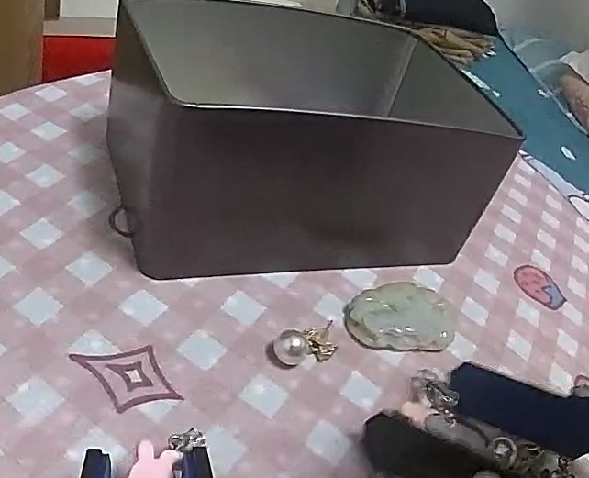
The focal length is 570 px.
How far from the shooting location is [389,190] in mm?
199

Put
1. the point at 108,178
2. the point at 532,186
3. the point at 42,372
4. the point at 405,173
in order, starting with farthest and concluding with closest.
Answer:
the point at 532,186, the point at 108,178, the point at 405,173, the point at 42,372

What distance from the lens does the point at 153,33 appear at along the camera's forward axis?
21.9cm

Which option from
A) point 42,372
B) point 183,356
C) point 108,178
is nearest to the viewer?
point 42,372

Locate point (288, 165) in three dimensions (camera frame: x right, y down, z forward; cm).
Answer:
(-0.1, -2.2, 17.4)

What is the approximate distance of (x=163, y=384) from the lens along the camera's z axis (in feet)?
0.524

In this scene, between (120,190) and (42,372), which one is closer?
(42,372)

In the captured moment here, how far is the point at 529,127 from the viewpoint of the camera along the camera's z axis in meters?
1.246

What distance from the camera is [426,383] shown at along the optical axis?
18.9cm

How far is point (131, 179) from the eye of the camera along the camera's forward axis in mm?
194

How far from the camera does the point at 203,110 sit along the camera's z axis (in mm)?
149

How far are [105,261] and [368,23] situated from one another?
0.165 meters

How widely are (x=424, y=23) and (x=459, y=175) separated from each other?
1.279 m

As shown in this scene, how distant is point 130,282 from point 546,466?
0.538 feet

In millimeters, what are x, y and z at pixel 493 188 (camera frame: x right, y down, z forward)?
(82, -22, 221)

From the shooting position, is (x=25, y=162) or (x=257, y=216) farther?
(x=25, y=162)

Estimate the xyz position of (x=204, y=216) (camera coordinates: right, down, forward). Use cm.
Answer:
(-2.8, -0.7, 17.7)

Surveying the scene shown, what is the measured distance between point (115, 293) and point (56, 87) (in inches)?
5.55

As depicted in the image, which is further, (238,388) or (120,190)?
(120,190)

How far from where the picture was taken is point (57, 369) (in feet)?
0.496

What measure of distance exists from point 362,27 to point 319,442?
0.187 metres

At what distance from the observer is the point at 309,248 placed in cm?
20.6

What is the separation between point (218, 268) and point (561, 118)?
1473mm
